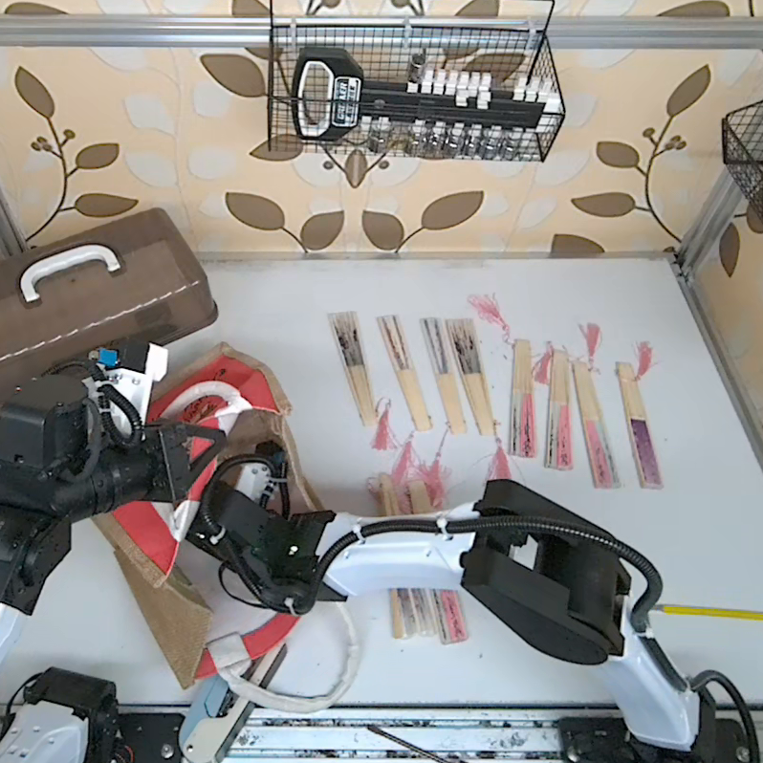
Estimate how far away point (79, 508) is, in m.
0.560
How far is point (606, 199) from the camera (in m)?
1.167
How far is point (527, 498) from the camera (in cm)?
55.0
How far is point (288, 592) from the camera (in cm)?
65.7
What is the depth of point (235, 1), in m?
0.919
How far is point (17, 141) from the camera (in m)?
1.087
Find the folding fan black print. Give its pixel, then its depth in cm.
(343, 326), 112.1 cm
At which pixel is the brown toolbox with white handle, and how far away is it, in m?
(139, 283), 0.910 m
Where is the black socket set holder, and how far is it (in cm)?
(333, 98), 84.9 cm
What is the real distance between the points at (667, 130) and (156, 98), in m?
0.770
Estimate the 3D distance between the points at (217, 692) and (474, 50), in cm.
85.4
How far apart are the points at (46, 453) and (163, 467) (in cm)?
10.9
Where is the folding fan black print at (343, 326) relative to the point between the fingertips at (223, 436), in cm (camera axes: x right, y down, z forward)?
13.9, -11.0, 42.5
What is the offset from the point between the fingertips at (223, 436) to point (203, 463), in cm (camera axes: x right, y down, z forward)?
-1.5, 2.1, -3.1
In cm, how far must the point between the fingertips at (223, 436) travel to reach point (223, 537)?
9.6
